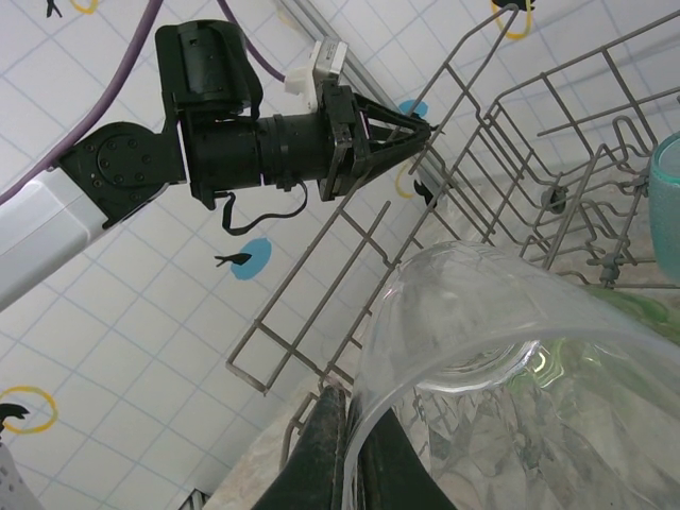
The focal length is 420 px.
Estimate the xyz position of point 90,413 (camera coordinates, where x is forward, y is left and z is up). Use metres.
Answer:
(0.631, 0.389, -0.243)

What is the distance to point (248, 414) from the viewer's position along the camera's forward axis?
2.404 ft

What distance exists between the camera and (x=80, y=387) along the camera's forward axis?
0.624 metres

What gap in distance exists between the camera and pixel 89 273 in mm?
621

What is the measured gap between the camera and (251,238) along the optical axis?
71.8 cm

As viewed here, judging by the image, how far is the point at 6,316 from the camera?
22.89 inches

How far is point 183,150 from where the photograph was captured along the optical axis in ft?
1.027

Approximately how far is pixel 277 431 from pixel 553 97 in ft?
2.063

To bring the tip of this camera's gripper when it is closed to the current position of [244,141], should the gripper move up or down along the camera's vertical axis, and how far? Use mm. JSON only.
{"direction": "up", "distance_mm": 123}

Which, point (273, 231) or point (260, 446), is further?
point (273, 231)

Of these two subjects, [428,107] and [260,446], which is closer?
[260,446]

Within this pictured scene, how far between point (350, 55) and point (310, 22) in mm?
86

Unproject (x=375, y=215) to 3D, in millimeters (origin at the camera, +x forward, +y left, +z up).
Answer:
(815, -62, 79)

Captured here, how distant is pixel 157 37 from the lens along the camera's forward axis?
30.2 cm

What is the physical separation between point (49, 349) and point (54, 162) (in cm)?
44.6

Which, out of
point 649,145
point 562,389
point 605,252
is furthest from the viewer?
point 649,145

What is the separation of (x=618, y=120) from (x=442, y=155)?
344mm

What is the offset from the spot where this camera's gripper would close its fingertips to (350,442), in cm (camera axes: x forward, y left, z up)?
(-2.1, 0.1, 0.1)

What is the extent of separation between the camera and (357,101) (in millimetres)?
344

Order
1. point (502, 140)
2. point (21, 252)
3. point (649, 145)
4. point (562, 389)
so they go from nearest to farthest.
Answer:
point (562, 389), point (21, 252), point (649, 145), point (502, 140)

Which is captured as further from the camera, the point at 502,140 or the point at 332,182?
the point at 502,140

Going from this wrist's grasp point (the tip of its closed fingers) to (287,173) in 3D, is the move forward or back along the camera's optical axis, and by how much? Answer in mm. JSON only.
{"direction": "forward", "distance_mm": 244}

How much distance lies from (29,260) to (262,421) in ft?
1.806

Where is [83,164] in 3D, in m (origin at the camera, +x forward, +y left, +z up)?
(0.284, 0.180, 0.063)

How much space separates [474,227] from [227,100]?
449 mm

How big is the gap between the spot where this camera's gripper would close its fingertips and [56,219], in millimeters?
284

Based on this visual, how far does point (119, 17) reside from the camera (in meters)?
0.615
